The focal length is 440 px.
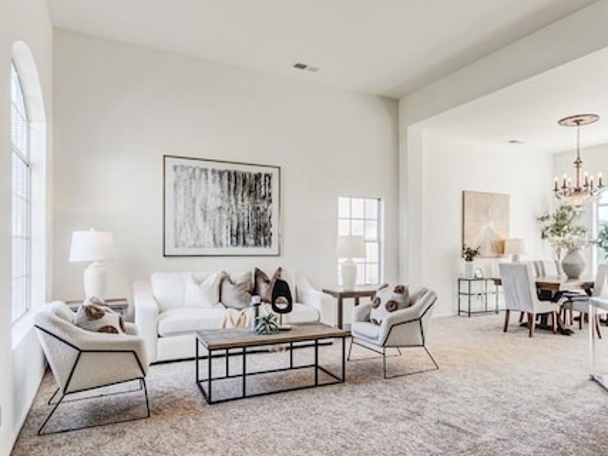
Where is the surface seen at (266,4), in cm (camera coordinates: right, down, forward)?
(-34, -212, 427)

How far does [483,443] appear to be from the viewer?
2.56m

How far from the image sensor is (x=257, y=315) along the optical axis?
4.15 metres

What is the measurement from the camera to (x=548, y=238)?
8.11 metres

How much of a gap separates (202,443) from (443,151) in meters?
6.24

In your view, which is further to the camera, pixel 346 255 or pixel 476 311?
pixel 476 311

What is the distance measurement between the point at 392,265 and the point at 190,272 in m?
3.11

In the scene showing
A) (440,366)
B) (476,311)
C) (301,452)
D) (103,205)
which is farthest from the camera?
(476,311)

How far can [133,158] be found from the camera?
5202mm

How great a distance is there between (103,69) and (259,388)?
3.91 meters

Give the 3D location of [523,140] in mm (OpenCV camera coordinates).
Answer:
(3753, -1489, 7349)

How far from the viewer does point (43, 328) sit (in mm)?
2822

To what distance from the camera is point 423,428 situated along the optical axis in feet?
9.17

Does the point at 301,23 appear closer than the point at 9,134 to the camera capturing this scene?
No

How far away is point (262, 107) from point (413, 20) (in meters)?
2.27

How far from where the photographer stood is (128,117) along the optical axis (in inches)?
204

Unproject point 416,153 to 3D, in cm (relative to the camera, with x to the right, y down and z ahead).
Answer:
(178, -116, 682)

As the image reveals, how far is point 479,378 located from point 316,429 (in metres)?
1.81

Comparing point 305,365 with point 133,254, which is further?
point 133,254

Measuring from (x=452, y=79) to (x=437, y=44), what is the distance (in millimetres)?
913

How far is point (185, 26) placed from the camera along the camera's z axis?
4.76m

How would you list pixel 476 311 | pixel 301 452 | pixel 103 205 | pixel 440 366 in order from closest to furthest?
pixel 301 452, pixel 440 366, pixel 103 205, pixel 476 311

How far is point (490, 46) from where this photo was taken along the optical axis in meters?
4.96
